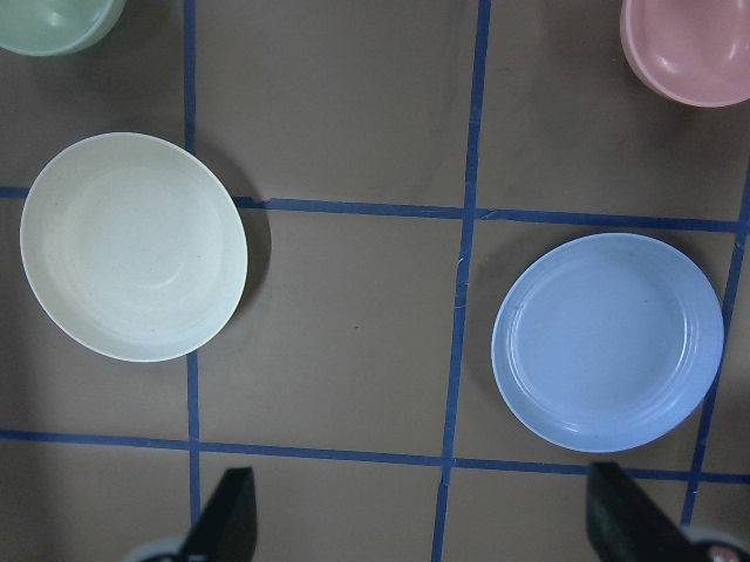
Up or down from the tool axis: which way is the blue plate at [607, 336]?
Down
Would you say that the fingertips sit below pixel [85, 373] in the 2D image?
Yes
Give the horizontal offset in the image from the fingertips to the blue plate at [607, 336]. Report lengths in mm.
Right 197 mm
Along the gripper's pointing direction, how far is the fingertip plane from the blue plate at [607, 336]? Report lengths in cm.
33.6 cm
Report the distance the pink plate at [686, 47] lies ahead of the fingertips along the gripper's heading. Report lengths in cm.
30.5 cm
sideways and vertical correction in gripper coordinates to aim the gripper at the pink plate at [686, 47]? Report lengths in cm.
Right 23.7 cm; up 21.5 cm
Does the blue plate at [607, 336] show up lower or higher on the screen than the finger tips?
Higher
